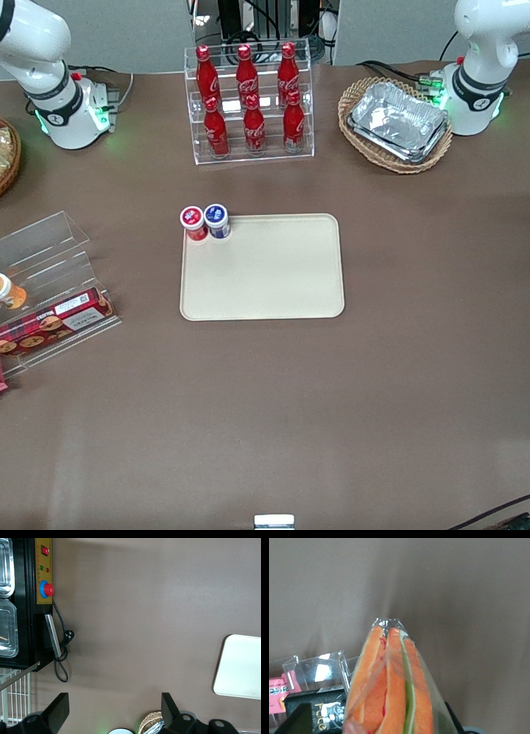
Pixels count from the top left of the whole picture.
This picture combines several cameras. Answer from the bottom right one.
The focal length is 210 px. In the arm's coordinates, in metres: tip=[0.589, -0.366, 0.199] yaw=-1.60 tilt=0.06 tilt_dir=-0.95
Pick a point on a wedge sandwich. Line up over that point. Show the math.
Wedge sandwich: at (390, 692)
Going straight down, the gripper lands at: (376, 704)
Error right in the image ≈ 0.009 m
Error up in the image ≈ 0.018 m
Image right, in the arm's axes = (cos(yaw), sin(yaw)) = (cos(-1.60), sin(-1.60)) = (-0.029, -1.000)
Image up, in the arm's axes = (-sin(yaw), cos(yaw)) = (1.000, -0.029)
Move = error right · image right + error up · image up = 0.009 · (-0.029, -1.000) + 0.018 · (1.000, -0.029) = (0.018, -0.010) m
Target = tip + move = (0.589, -0.366) + (0.018, -0.010) = (0.607, -0.376) m
Length of the move = √(0.018² + (-0.010)²) = 0.021 m
Lined up already (within 0.02 m)? 0.021 ≥ 0.02, so no
